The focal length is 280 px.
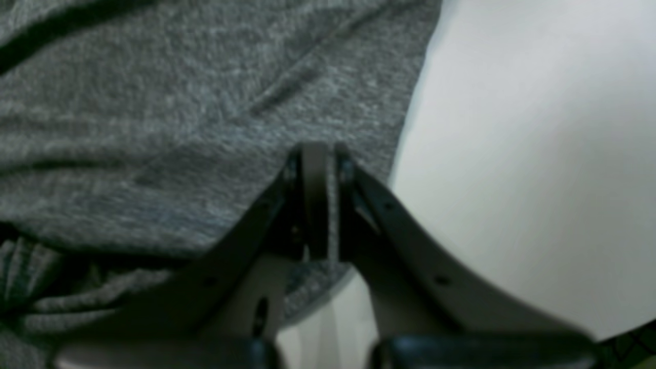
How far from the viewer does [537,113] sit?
165 millimetres

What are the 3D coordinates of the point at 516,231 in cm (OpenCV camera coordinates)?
(10.1, 2.5, 15.1)

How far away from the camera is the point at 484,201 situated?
153mm

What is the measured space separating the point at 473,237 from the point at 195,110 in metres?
0.160

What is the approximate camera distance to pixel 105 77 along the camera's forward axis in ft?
0.485

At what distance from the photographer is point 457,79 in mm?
166

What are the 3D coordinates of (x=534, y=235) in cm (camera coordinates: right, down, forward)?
(11.2, 2.7, 15.1)

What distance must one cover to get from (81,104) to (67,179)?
0.040 meters

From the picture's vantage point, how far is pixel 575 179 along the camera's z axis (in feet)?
0.521

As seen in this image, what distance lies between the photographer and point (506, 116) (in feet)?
0.535

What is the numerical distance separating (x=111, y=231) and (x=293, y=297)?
0.087 metres

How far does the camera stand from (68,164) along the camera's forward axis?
0.136m

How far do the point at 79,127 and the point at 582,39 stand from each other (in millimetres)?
295

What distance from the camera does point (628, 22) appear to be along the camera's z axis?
0.584 ft

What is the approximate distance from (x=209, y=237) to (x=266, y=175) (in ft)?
0.126

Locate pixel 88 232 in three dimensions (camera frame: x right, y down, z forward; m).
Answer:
(-0.106, 0.021, 0.123)

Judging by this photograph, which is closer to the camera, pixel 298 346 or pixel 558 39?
pixel 298 346

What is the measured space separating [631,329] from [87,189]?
0.287 meters

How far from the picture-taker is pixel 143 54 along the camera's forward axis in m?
0.151
